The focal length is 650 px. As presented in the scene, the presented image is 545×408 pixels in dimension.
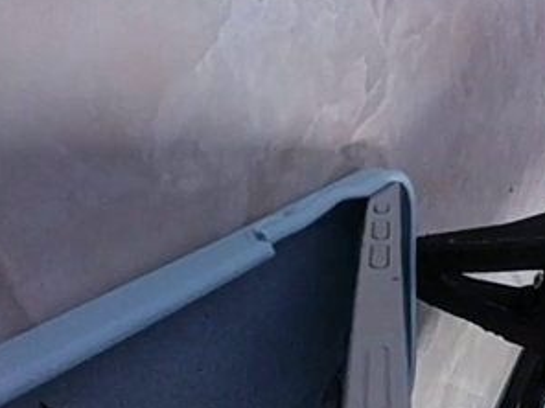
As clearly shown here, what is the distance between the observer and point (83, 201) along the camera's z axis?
0.308 feet

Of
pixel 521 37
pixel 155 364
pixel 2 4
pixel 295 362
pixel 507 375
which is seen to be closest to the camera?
pixel 2 4

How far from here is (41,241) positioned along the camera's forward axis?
89 millimetres

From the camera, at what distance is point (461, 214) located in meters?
0.245

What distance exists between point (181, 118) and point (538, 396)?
1.212ft

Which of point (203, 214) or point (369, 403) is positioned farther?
point (203, 214)

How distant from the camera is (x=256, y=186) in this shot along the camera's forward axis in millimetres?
130

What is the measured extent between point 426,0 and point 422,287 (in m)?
0.088

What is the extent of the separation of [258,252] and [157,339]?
27mm

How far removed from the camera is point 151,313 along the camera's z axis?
9.7 centimetres

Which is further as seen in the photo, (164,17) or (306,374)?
(306,374)

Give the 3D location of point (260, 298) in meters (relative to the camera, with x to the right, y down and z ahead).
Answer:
(-0.002, 0.018, 0.122)

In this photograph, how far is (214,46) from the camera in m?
0.114

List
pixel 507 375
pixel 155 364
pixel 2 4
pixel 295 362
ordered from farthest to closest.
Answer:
pixel 507 375 > pixel 295 362 > pixel 155 364 > pixel 2 4

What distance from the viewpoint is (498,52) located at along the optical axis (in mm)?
262

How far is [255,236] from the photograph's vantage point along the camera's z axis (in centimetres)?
12.1

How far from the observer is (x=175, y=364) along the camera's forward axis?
0.344 feet

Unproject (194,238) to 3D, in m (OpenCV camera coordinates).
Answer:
(-0.014, 0.006, 0.117)

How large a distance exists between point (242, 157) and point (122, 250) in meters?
0.033

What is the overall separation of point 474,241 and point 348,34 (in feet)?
0.223

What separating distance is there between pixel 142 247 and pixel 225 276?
0.015 metres

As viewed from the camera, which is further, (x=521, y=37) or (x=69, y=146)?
(x=521, y=37)

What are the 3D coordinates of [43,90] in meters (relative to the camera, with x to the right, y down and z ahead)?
(-0.032, -0.015, 0.085)
